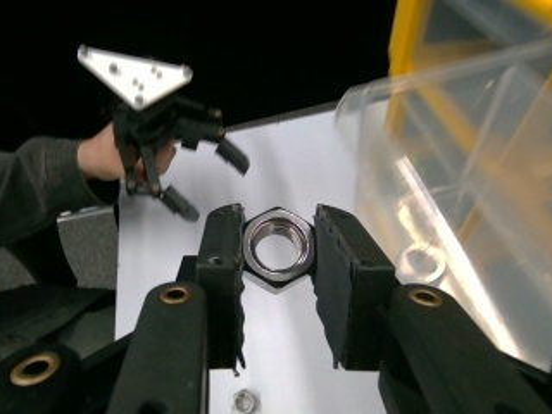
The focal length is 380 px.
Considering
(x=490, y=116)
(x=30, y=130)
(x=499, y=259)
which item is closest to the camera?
(x=490, y=116)

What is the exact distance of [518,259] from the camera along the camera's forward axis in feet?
0.738

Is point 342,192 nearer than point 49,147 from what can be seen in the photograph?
No

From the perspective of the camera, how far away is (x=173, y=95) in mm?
359

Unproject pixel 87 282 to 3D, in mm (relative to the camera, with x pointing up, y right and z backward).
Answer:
(-240, -604, -1146)

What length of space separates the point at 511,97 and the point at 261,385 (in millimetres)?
314

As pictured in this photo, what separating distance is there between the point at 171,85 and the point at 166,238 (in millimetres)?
218

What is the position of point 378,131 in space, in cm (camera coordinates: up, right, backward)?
(3.2, 4.3, -16.4)

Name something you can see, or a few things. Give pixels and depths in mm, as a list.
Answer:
- hex nut (276,247): 462 mm

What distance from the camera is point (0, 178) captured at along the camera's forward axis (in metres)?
0.413

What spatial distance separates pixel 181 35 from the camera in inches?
41.63

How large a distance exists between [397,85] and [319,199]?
1.109 ft

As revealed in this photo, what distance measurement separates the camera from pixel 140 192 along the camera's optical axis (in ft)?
1.132

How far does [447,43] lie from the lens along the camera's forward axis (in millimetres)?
257

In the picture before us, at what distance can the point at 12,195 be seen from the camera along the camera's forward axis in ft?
1.368

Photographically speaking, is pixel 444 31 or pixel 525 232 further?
pixel 444 31

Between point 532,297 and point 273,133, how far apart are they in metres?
0.423

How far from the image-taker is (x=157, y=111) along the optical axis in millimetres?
347
